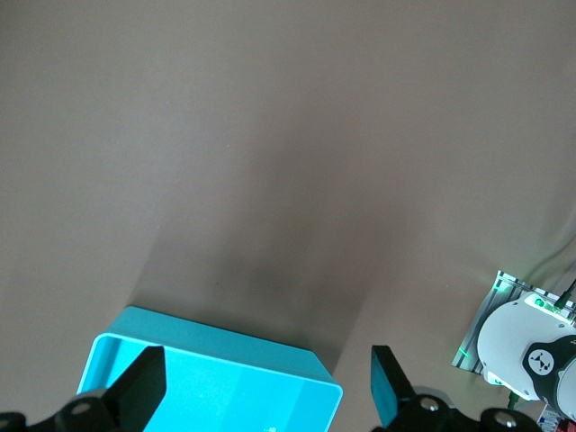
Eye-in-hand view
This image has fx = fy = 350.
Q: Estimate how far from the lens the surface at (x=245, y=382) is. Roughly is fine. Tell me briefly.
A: 22 inches or so.
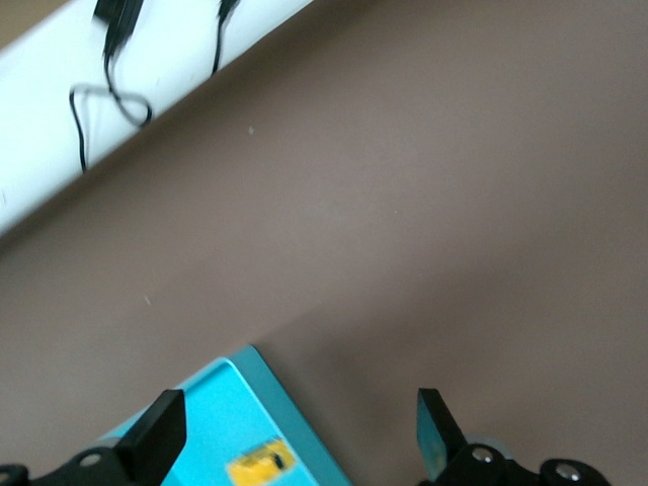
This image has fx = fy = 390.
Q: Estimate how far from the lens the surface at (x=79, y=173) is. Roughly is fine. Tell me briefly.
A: 23 inches or so.
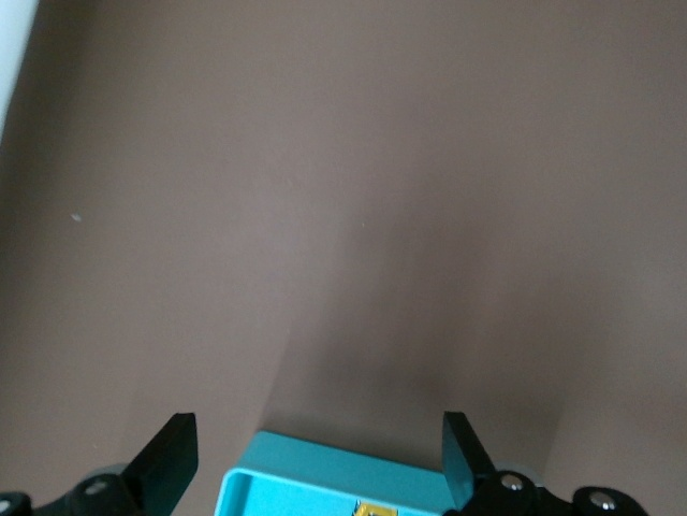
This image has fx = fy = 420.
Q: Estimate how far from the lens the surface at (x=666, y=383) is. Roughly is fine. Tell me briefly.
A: 19 inches or so.
